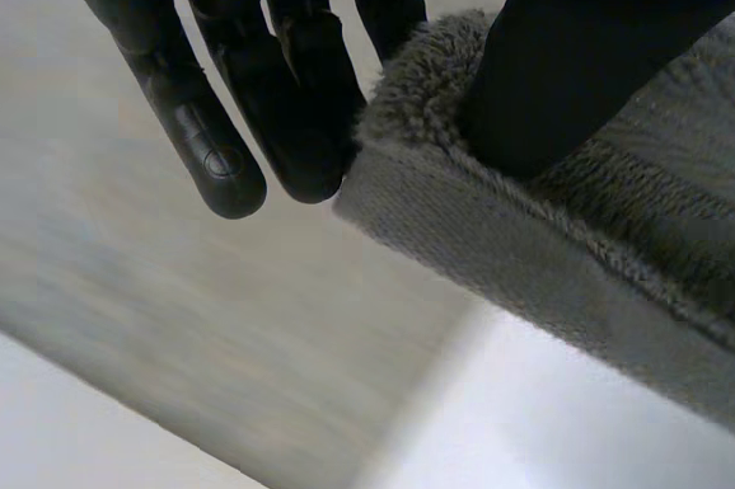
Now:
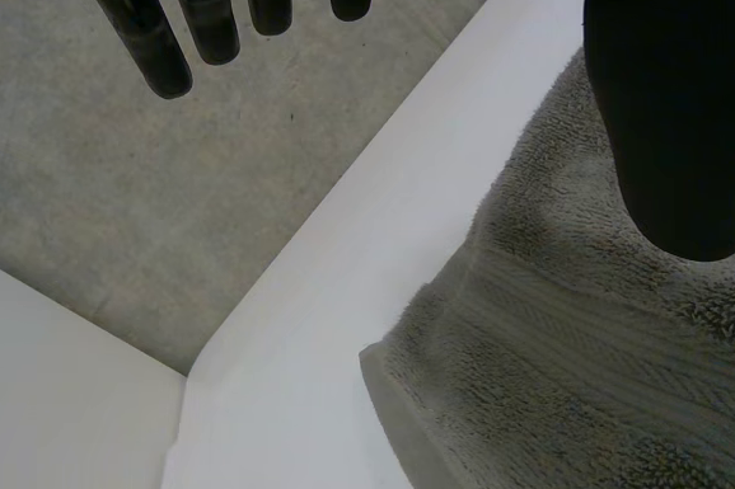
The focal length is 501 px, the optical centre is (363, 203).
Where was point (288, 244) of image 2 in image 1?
[463, 372]
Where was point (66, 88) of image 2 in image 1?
[224, 224]
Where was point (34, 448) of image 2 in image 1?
out of view
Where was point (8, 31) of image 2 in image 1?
[169, 174]
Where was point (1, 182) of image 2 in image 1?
[163, 329]
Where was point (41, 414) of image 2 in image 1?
out of view
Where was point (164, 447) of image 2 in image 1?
out of view
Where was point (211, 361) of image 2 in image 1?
out of view
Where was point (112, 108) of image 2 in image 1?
[270, 240]
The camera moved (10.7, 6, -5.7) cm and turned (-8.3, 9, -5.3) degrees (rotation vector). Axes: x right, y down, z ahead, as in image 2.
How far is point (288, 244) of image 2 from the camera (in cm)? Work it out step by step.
In image 1: (463, 372)
Lens distortion: small
With the camera's turn undone = (463, 372) rotated by (8.3, -9, 5.3) degrees = (369, 297)
Shift in x = 369 - 288 = 81 px
Pixels from centre = 369 - 363 = 6 px
Depth = (focal length * move right - pixels from centre * move ahead) / shift = (501 * 10.7 - 6 * (-5.7)) / 81 = (5360.7 - (-34.2)) / 81 = 5394.9 / 81 = 66.6 cm
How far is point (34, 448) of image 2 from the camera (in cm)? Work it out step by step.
In image 1: out of view, so can't triangulate
Depth by eye ~ 40.9 cm
